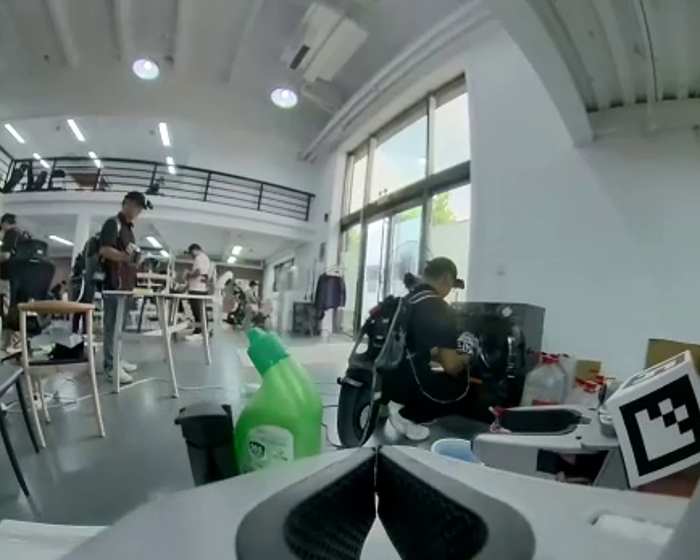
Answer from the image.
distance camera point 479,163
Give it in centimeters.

240 cm

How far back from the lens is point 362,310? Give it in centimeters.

456 cm

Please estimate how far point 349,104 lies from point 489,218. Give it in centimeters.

379 cm

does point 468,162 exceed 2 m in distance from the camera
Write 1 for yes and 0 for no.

1

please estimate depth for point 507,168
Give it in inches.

84 in

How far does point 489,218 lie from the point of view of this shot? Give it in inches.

89 in

